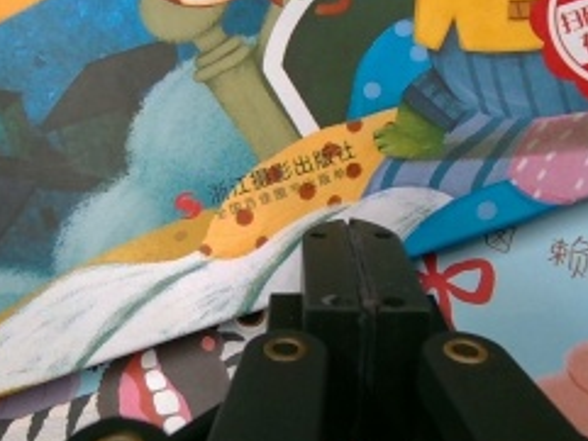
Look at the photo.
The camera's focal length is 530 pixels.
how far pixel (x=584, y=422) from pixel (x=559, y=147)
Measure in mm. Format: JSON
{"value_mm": 53}

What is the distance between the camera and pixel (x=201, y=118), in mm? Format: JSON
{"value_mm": 99}

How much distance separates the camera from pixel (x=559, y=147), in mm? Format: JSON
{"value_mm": 107}

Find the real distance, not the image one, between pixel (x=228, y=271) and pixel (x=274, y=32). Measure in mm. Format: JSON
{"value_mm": 46}

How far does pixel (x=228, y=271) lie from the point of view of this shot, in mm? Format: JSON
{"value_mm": 95}

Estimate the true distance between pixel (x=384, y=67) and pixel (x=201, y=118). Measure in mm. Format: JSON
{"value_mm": 36}

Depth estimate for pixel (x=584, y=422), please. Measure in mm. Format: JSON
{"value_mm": 95}

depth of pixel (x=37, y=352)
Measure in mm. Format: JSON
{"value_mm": 95}

